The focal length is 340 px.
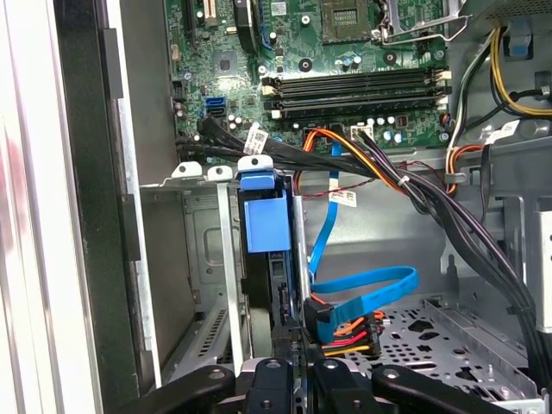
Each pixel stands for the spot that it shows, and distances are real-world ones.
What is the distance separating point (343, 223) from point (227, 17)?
215 millimetres

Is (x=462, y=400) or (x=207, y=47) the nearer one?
(x=462, y=400)

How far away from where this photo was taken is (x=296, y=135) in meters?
0.303

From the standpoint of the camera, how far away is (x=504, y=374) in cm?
20.1

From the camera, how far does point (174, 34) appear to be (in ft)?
0.992

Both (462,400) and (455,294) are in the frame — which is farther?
(455,294)

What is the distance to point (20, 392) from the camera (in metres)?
0.345

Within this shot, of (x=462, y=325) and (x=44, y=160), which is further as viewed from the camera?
(x=44, y=160)

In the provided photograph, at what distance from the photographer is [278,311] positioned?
179 mm

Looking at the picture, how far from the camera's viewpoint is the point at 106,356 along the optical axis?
0.523ft

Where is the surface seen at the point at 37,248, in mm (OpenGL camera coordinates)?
(-235, -38, -336)

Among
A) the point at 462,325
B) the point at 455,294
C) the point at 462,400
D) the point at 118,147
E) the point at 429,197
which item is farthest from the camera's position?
the point at 455,294

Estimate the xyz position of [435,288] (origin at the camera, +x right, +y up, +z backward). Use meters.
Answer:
(0.157, -0.076, -0.331)

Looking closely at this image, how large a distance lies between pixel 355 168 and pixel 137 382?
0.638 ft

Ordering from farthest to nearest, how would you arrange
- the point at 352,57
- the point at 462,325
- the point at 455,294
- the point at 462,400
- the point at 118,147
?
the point at 455,294 → the point at 352,57 → the point at 462,325 → the point at 118,147 → the point at 462,400

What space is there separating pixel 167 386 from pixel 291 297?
0.091 meters

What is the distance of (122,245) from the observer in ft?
0.517

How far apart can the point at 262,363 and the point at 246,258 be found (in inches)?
2.64

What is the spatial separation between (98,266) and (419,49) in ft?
1.002

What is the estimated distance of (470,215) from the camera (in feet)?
0.761

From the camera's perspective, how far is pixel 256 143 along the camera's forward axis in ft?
0.784

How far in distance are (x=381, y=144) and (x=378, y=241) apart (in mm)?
92

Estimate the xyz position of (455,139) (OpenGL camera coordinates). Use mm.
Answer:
(158, 62, -294)
